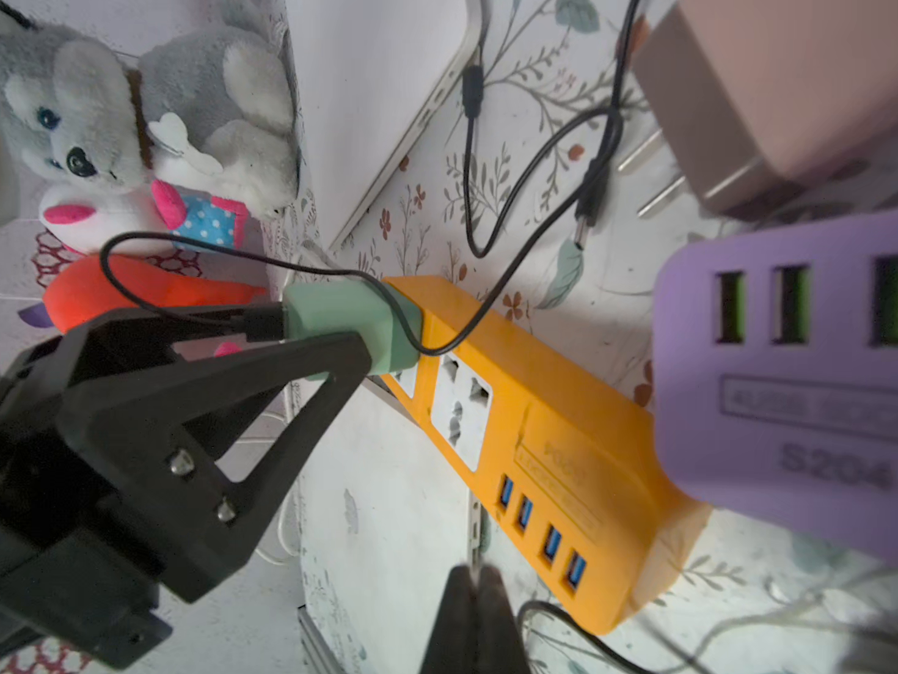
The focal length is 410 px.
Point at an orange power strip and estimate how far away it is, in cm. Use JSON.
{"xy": [567, 479], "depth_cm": 11.3}
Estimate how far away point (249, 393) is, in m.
0.13
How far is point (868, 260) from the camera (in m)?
0.06
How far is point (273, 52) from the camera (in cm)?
38.9
